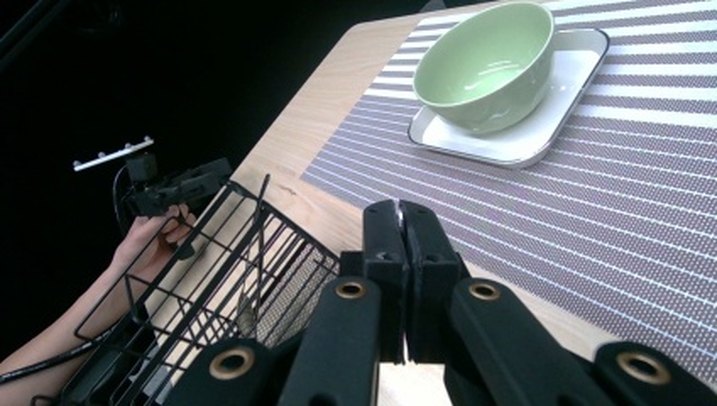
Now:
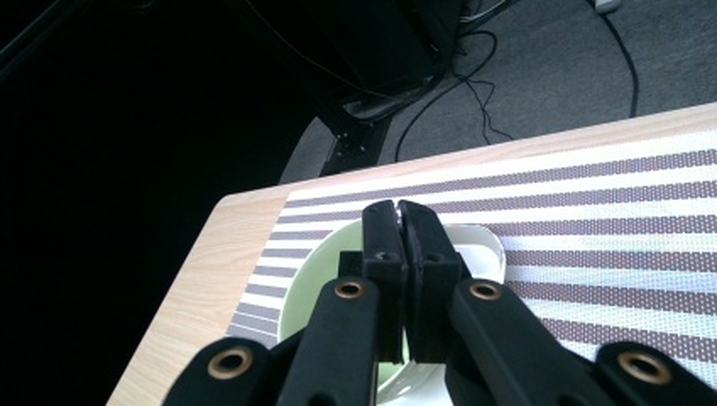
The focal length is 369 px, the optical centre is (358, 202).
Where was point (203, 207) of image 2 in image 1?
[316, 57]
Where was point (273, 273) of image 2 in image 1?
[396, 75]
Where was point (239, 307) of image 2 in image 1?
[362, 97]
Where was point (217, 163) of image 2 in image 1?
[336, 18]
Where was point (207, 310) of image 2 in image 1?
[333, 100]
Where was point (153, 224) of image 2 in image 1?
[273, 59]
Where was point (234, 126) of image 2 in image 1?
out of view
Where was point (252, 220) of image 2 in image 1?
[381, 41]
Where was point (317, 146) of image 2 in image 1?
hidden
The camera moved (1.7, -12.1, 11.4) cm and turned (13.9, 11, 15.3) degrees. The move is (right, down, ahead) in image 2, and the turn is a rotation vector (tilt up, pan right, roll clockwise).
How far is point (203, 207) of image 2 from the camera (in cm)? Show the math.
Same point in image 1: (316, 57)
Lens distortion: small
With the camera's turn undone = (316, 57) rotated by (-13.9, -11, -15.3) degrees = (222, 173)
Parallax in y = 173 − 207 = -34 px
Pixels from centre = 173 − 202 = -29 px
Depth = (focal length × move down − pixels from centre × move ahead) ÷ parallax = (369 × (-12.1) − (-29) × 11.4) ÷ (-34) = (-4464.9 − (-330.6)) ÷ (-34) = -4134.3 ÷ (-34) = 121.6 cm
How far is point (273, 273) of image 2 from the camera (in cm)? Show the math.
Same point in image 1: (396, 75)
Lens distortion: small
With the camera's turn undone = (396, 75) rotated by (-13.9, -11, -15.3) degrees = (304, 172)
Parallax in y = 172 − 273 = -101 px
Pixels from centre = 172 − 202 = -30 px
Depth = (focal length × move down − pixels from centre × move ahead) ÷ parallax = (369 × (-12.1) − (-30) × 11.4) ÷ (-101) = (-4464.9 − (-342)) ÷ (-101) = -4122.9 ÷ (-101) = 40.8 cm
